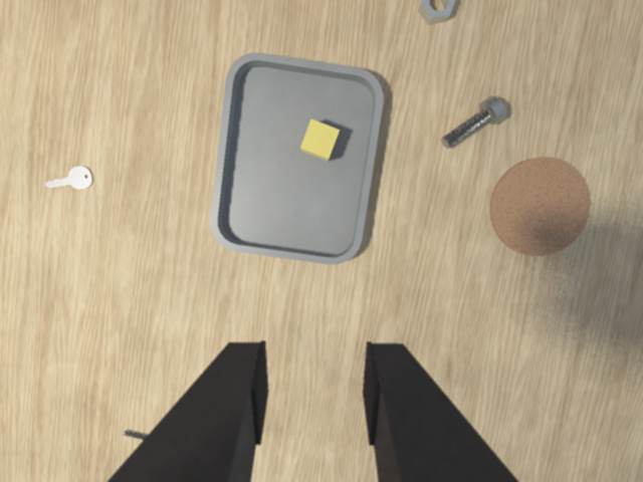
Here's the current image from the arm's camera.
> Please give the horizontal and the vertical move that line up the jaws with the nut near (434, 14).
0.098 m to the right and 0.091 m up
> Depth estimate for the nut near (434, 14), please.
0.333 m
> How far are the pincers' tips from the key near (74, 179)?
0.350 m
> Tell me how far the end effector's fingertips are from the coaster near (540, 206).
0.339 m
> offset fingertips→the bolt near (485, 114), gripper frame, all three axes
0.143 m to the right, 0.015 m up and 0.279 m forward
